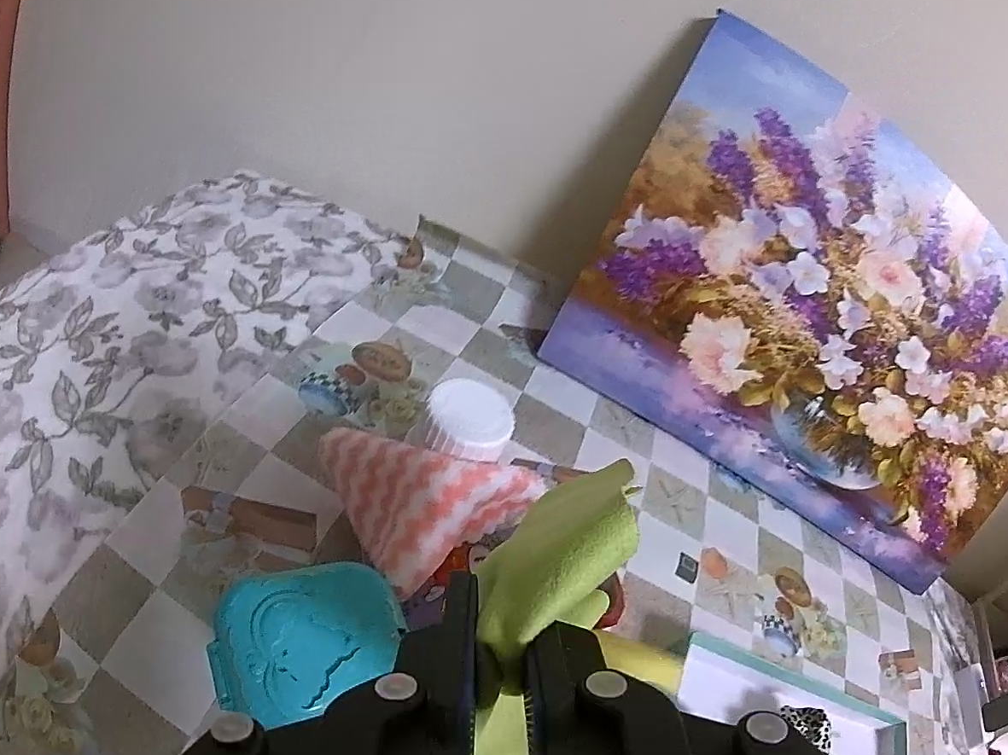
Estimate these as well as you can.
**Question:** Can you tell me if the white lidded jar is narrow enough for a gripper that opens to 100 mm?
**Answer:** yes

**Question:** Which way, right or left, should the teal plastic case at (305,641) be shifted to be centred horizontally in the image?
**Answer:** right

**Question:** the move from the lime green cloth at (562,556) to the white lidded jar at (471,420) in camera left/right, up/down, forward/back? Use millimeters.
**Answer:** 25 mm left, then 39 mm up, then 177 mm forward

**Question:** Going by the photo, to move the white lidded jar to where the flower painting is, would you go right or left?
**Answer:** right

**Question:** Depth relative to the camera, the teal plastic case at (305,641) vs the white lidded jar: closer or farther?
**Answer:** closer

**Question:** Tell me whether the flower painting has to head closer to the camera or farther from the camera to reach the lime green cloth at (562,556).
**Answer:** closer

